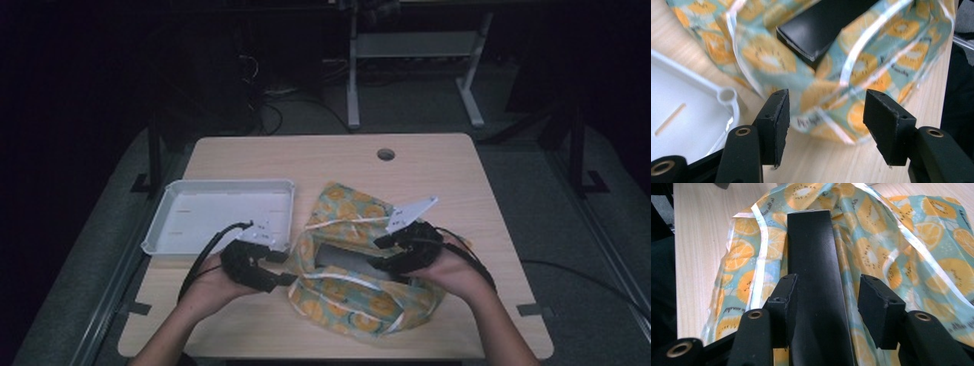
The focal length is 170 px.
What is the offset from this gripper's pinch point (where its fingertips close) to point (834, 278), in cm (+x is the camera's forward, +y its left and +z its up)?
(3.9, -1.1, 0.3)

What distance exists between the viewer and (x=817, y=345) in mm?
130

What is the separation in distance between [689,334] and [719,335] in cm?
5.1

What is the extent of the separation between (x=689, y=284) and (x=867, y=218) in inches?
9.34

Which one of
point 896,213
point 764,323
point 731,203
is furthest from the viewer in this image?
point 731,203

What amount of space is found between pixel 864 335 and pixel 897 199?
0.695 ft

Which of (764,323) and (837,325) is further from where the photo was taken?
(837,325)

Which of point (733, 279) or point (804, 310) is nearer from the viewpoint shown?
point (804, 310)

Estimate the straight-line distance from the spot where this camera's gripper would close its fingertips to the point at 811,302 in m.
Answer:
0.037

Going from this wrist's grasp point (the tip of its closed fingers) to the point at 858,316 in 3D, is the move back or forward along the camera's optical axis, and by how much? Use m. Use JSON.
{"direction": "forward", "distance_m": 0.030}

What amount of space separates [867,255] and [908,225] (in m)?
0.044

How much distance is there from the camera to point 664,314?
0.253 m

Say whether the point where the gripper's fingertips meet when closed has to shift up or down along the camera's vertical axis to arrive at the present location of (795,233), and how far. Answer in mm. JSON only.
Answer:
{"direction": "up", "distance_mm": 50}

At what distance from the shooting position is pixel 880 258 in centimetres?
19.2

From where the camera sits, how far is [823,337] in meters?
0.132

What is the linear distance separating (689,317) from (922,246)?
25.3cm

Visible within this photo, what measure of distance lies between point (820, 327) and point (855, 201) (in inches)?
6.08

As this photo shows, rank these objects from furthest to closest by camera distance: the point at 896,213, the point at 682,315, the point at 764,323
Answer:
1. the point at 682,315
2. the point at 896,213
3. the point at 764,323

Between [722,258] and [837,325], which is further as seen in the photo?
[722,258]

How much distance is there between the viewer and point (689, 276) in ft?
0.708

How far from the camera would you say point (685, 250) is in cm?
23.4

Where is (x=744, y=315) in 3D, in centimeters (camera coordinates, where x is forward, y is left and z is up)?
(6.6, 2.7, -1.6)

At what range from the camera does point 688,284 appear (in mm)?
211

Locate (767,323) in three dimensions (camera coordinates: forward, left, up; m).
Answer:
(0.061, 0.017, -0.018)

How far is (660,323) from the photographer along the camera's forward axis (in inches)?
9.69

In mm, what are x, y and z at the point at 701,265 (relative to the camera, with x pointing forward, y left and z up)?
(222, 150, 12)

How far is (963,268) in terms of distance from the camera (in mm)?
169
